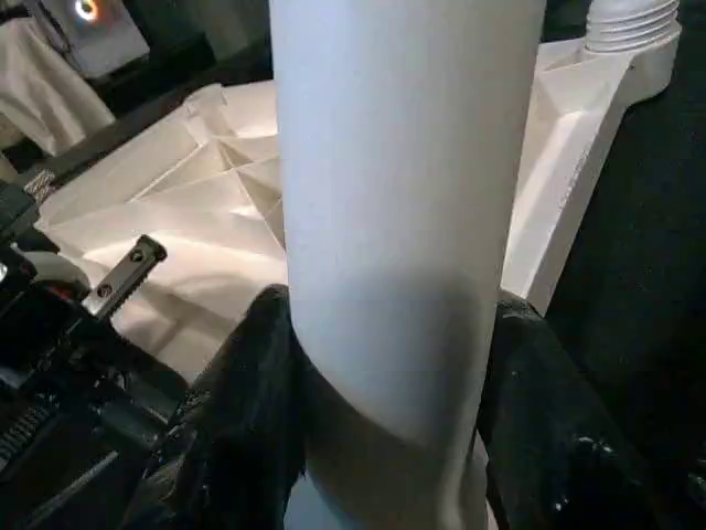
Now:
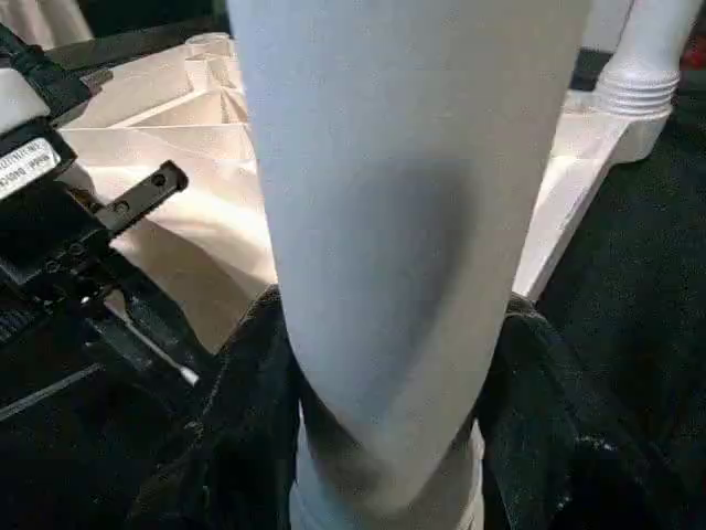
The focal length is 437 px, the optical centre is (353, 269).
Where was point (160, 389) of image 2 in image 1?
hidden
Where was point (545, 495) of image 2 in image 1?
on the gripper
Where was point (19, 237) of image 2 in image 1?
[11, 336]
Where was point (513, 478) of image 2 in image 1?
on the gripper
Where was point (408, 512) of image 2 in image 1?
out of view
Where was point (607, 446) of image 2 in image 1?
on the gripper
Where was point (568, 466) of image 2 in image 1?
on the gripper
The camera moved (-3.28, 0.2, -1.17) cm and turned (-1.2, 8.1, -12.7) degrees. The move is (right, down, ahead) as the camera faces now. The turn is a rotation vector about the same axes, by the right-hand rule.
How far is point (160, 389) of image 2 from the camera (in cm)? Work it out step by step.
In image 1: hidden, so can't triangulate
Estimated depth: about 16.5 cm
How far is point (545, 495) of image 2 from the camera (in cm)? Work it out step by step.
In image 1: it moves with the camera, so can't triangulate
Estimated depth: about 6.0 cm
